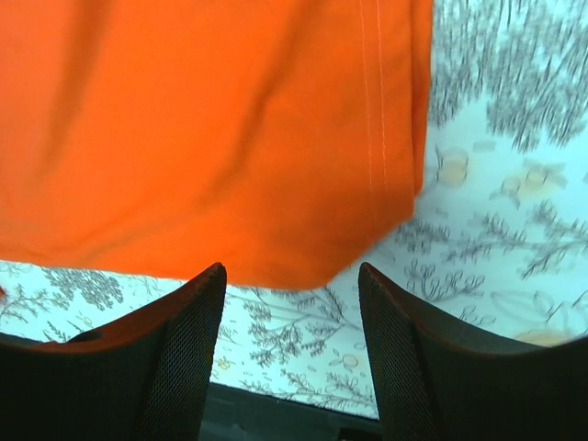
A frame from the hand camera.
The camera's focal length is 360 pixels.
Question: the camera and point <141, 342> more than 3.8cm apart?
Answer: yes

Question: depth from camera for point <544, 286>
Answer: 15.4cm

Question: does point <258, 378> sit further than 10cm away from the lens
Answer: yes

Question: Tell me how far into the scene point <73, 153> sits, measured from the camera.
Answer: 21.6cm

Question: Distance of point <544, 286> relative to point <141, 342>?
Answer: 16.1cm

